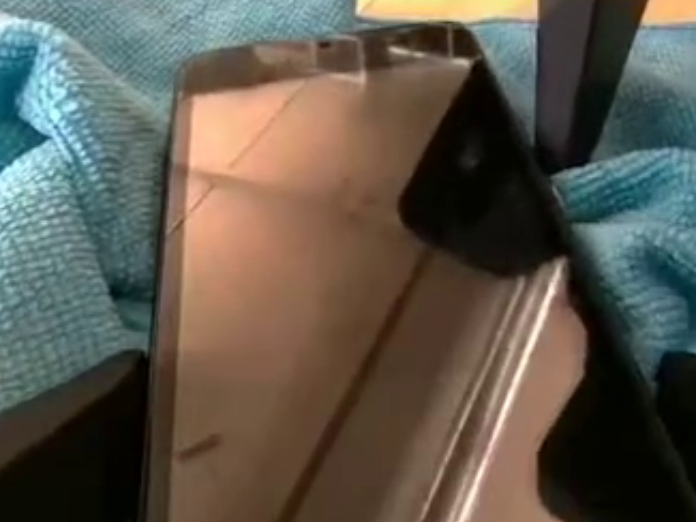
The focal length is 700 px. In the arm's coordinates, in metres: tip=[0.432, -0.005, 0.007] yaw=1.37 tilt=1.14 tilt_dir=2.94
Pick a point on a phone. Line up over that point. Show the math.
Phone: pixel (343, 317)
Where the gripper would land: (413, 382)
Offset right in the image ≈ -0.010 m
Offset up in the image ≈ 0.006 m
Image right, in the arm's axes = (cos(yaw), sin(yaw)) = (cos(1.37), sin(1.37)) = (0.199, 0.980)
Image up, in the arm's axes = (-sin(yaw), cos(yaw)) = (-0.980, 0.199)
Move = offset right × image right + offset up × image up = -0.010 × (0.199, 0.980) + 0.006 × (-0.980, 0.199) = (-0.008, -0.009) m
New position = tip + move = (0.432, -0.005) + (-0.008, -0.009) = (0.424, -0.014) m
Length of the move = √((-0.008)² + (-0.009)²) = 0.012 m
Lined up already (within 0.02 m)? 0.012 < 0.02, so yes
